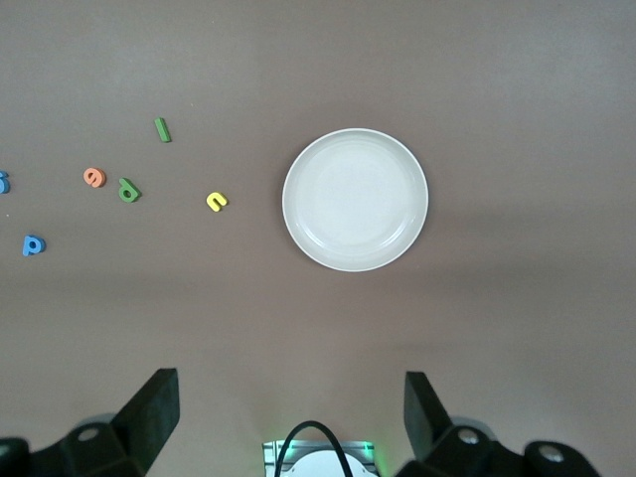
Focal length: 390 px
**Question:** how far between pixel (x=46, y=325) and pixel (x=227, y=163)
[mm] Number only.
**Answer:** 407

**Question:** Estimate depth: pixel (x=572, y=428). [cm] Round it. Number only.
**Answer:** 65

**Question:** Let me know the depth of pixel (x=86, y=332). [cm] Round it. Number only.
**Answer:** 62

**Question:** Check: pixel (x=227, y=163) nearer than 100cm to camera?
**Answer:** Yes

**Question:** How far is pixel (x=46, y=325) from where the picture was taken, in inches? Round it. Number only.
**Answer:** 24

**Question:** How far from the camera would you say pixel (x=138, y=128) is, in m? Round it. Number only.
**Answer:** 0.52

